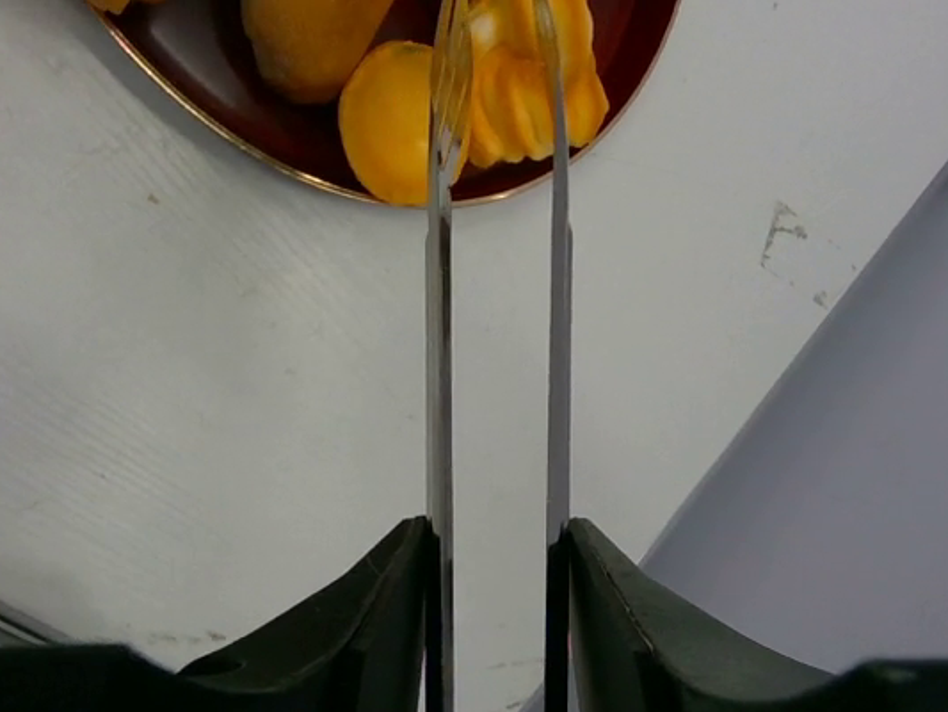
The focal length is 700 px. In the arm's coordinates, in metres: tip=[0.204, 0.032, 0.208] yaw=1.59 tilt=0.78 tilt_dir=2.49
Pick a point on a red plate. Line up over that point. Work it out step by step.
Red plate: pixel (191, 45)
Going straight down, the gripper lands at: (266, 350)
Error right in the image: about -0.020 m
Error up in the image: about 0.120 m
Image right, in the arm's axes = (cos(yaw), sin(yaw)) = (cos(1.59), sin(1.59)) = (-0.019, 1.000)
Image up, in the arm's axes = (-sin(yaw), cos(yaw)) = (-1.000, -0.019)
Move = error right * image right + error up * image up = -0.020 * (-0.019, 1.000) + 0.120 * (-1.000, -0.019) = (-0.120, -0.022) m
Target = tip + move = (0.204, 0.032) + (-0.120, -0.022) = (0.084, 0.010) m
Length of the move = sqrt((-0.120)^2 + (-0.022)^2) = 0.122 m
Lined up before moving (within 0.02 m)? 0.122 >= 0.02, so no
